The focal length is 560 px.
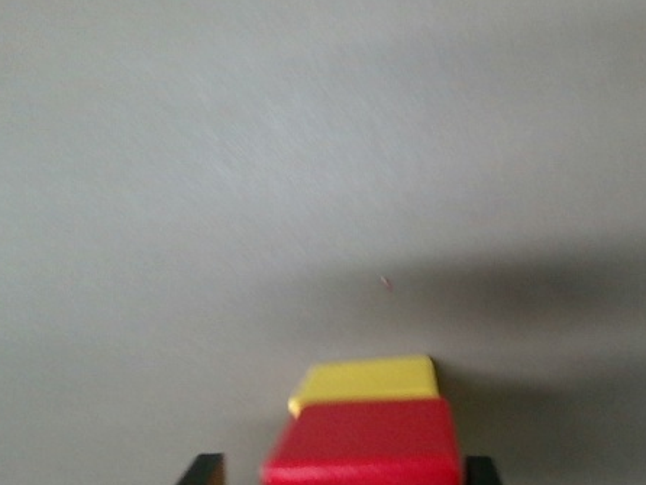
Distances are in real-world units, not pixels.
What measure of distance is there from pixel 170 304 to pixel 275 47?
110mm

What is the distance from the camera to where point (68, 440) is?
9.66 inches

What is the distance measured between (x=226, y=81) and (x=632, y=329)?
18.4 centimetres

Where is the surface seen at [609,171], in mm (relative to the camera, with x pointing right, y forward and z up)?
(108, 203, 27)

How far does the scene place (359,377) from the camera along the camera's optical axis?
207 millimetres

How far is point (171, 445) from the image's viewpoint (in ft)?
0.783

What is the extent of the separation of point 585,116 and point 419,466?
0.144 metres

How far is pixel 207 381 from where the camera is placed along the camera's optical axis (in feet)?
0.767

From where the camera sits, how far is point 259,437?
23.3 centimetres

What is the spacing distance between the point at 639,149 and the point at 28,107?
23.7cm

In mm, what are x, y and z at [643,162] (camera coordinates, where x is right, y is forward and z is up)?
(120, 200, 30)

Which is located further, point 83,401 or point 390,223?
point 83,401

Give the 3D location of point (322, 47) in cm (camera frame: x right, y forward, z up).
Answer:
(0.0, 21.5, 7.3)

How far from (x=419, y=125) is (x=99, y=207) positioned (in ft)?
0.429

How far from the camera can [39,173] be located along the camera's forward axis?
0.777 ft

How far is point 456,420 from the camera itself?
0.719 ft

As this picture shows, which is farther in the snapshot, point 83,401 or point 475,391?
point 83,401

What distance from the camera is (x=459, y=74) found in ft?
0.684

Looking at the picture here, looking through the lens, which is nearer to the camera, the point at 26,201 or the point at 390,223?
the point at 390,223

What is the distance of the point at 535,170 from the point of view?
0.207 m

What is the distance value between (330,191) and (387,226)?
0.084 feet
